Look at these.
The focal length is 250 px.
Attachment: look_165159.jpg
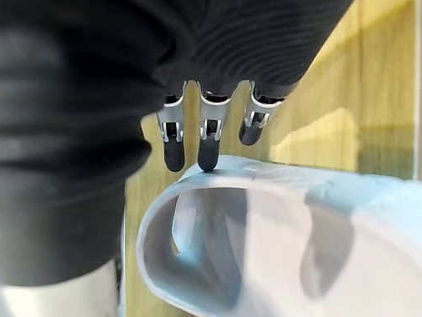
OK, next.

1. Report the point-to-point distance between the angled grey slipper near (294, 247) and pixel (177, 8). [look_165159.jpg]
Around 0.114 meters, point to point.
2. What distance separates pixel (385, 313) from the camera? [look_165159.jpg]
It's 0.095 meters away.
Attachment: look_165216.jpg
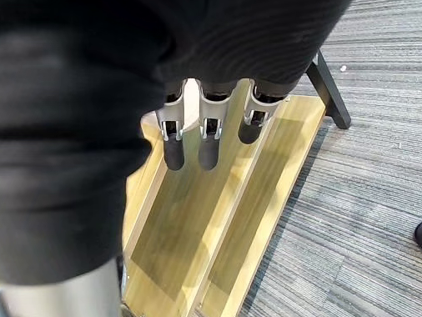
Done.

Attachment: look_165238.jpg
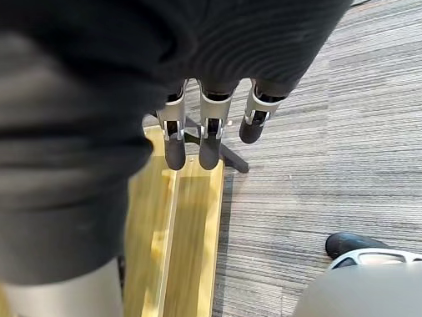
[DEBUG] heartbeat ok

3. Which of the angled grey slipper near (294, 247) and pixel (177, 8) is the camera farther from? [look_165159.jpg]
The angled grey slipper near (294, 247).
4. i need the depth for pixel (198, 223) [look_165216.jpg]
Approximately 0.426 meters.
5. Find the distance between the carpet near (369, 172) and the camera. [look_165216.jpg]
It's about 0.531 meters away.
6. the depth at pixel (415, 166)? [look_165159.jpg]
Around 0.111 meters.
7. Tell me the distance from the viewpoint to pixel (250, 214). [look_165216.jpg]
Roughly 0.555 meters from the viewpoint.
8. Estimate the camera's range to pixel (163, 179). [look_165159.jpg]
Roughly 0.248 meters.
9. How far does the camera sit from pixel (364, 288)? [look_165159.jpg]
Looks like 0.100 meters.
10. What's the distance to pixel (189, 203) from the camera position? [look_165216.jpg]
About 0.445 meters from the camera.
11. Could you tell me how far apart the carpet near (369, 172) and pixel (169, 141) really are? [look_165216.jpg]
I'd say 0.517 meters.
